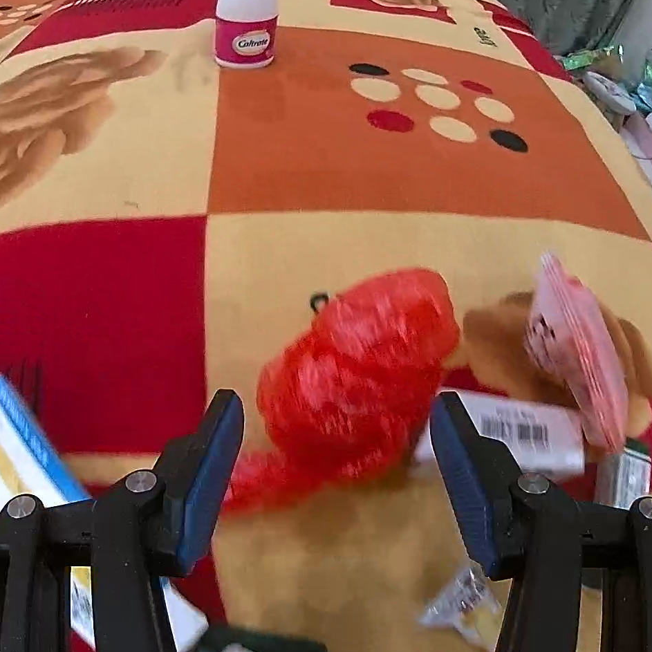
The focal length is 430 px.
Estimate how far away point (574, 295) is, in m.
0.138
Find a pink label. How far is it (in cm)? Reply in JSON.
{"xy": [239, 43], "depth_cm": 27.7}
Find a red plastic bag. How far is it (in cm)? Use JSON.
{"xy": [343, 402], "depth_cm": 13.4}
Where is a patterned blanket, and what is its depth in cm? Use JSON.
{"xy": [48, 196], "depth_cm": 20.2}
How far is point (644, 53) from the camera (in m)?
1.424
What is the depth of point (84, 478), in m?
0.137
